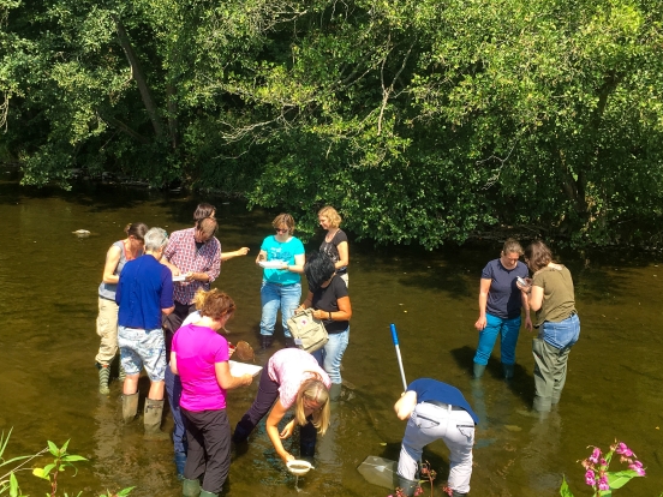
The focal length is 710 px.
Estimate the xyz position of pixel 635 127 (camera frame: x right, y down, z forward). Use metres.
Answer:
(5.27, -2.10, 12.69)

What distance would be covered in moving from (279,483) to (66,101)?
46.3 ft

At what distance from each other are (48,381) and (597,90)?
9914 mm

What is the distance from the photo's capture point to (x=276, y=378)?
225 inches

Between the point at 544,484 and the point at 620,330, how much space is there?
476cm

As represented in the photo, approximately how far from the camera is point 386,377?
27.4 feet

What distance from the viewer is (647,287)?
12.6 metres

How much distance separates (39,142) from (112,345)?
19.0m

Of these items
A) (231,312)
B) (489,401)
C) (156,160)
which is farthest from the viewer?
(156,160)

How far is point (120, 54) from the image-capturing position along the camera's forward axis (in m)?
19.7

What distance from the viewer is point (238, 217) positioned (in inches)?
704

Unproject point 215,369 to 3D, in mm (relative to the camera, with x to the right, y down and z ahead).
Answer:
(-863, 897, 5211)

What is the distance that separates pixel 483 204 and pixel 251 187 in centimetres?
709

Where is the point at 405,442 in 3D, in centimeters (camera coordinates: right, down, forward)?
(59, 156, 574)

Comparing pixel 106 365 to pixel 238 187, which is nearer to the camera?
pixel 106 365

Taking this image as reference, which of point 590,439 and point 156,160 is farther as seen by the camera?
point 156,160

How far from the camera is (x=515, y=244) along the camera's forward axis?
7994 mm

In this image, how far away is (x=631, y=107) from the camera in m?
12.1

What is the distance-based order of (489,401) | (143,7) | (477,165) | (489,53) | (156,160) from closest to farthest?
1. (489,401)
2. (489,53)
3. (477,165)
4. (143,7)
5. (156,160)

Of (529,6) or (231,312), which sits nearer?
(231,312)

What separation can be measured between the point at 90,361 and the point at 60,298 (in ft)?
8.77

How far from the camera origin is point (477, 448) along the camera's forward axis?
22.3 feet

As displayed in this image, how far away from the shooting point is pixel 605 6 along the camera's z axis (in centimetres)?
1148
